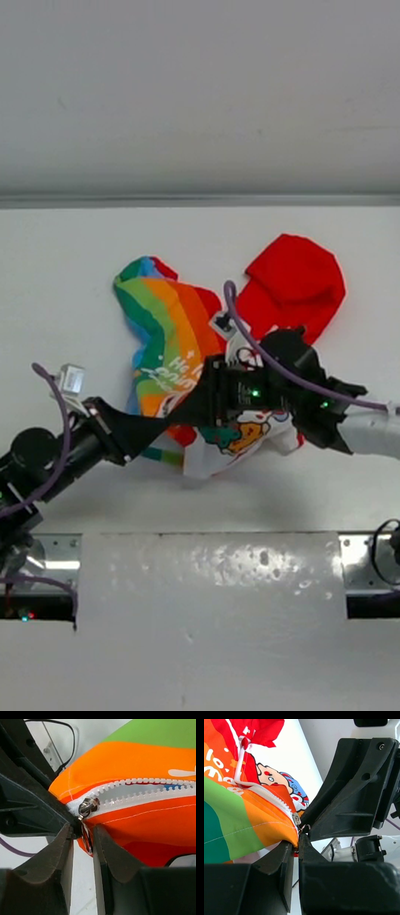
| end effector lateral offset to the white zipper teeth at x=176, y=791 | right 5 cm |
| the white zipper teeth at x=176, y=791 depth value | 14 cm |
